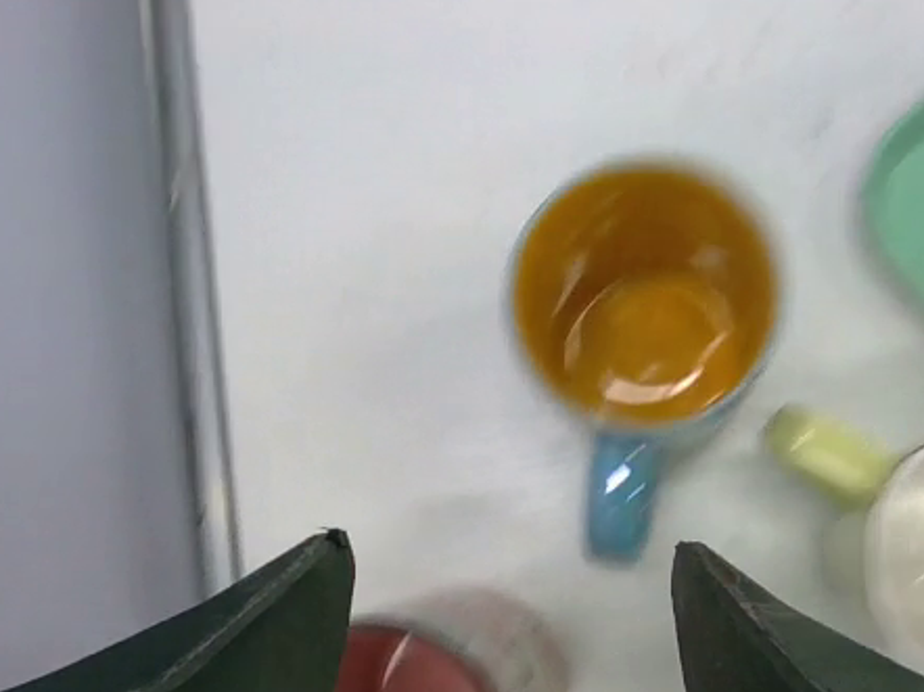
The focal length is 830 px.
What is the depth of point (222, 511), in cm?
39.3
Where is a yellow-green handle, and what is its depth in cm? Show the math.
Location: (835, 454)
Opposite edges: (811, 480), (844, 422)
Apparent size = √((844 − 811)² + (480 − 422)²) = 67 px
Actual size ≈ 2.0 cm
Distance = focal length × actual size ÷ apparent size = 830 × 2.0 ÷ 67 = 24.8 cm
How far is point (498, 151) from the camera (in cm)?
37.5
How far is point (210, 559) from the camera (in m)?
0.397
